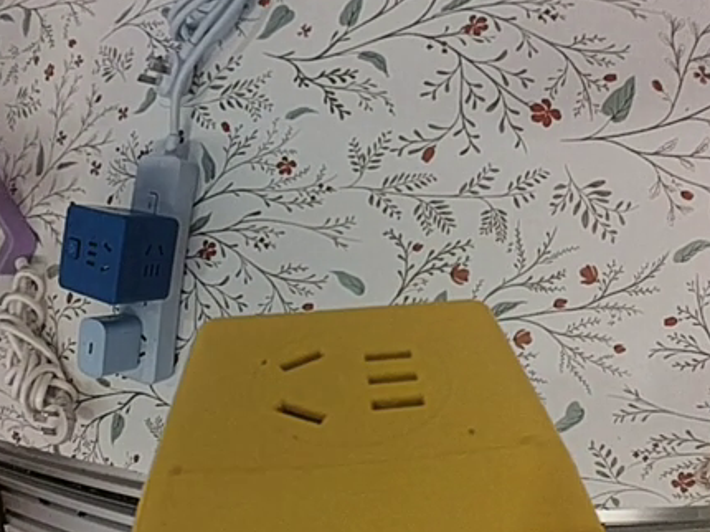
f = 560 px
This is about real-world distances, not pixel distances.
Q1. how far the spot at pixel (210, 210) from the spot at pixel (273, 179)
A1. ~0.057 metres

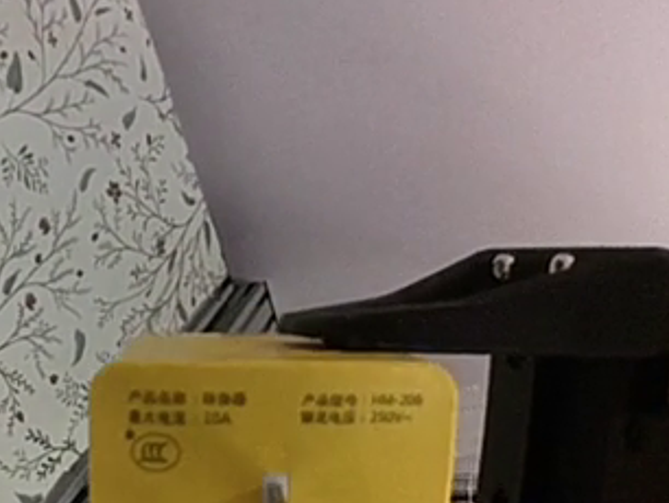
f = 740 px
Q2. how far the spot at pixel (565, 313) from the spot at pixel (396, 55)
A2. ~0.593 metres

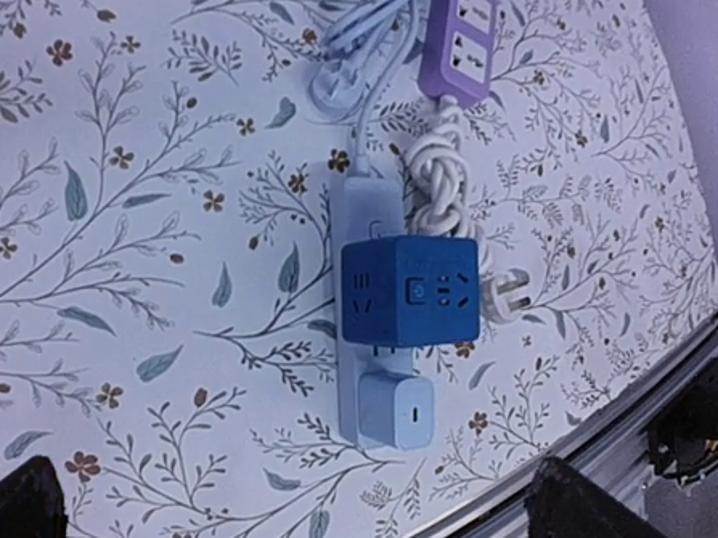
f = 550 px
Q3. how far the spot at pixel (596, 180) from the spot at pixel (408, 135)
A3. ~0.232 metres

